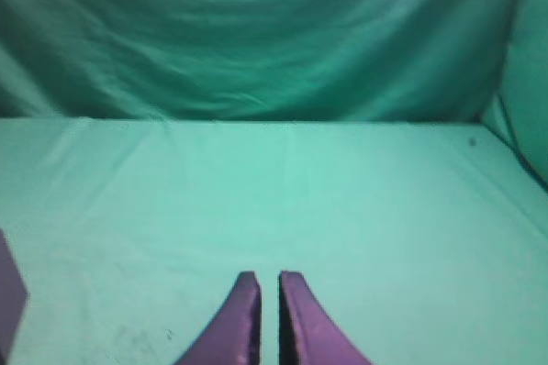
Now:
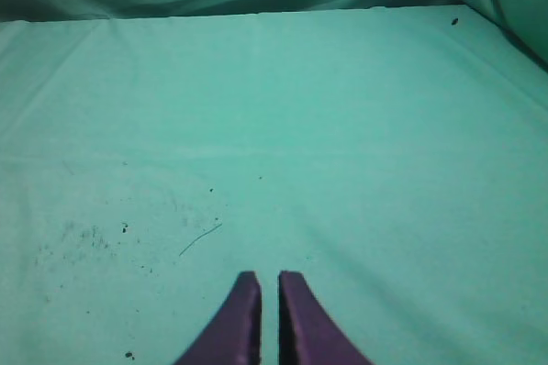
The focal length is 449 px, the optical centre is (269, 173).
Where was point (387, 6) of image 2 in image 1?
[410, 122]
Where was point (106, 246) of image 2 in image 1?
[154, 352]
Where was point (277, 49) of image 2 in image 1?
[309, 161]
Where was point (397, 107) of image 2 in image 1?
[416, 230]
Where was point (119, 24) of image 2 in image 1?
[172, 126]
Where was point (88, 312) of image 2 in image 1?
out of view
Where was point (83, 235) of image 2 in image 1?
[133, 340]
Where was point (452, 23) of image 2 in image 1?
[470, 144]
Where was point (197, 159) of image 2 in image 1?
[234, 269]
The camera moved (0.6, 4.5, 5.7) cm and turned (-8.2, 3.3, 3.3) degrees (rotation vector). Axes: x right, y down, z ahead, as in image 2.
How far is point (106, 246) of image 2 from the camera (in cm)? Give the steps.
Same point in image 1: (154, 352)
Lens distortion: small
Without the rotation = (154, 352) rotated by (8.2, -3.3, -3.3) degrees = (140, 290)
Disparity in y = 290 - 246 = 44 px
Pixels from centre = 290 - 173 = 117 px
Depth = (focal length × move down - pixels from centre × move ahead) / disparity = (449 × 4.5 - 117 × 5.7) / 44 = (2020.5 - 666.9) / 44 = 1353.6 / 44 = 30.8 cm
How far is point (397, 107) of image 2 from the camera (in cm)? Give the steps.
Same point in image 1: (416, 230)
Lens distortion: small
Without the rotation = (416, 230) rotated by (8.2, -3.3, -3.3) degrees = (388, 157)
Disparity in y = 157 - 107 = 50 px
Pixels from centre = 157 - 173 = -16 px
Depth = (focal length × move down - pixels from centre × move ahead) / disparity = (449 × 4.5 - (-16) × 5.7) / 50 = (2020.5 - (-91.2)) / 50 = 2111.7 / 50 = 42.2 cm
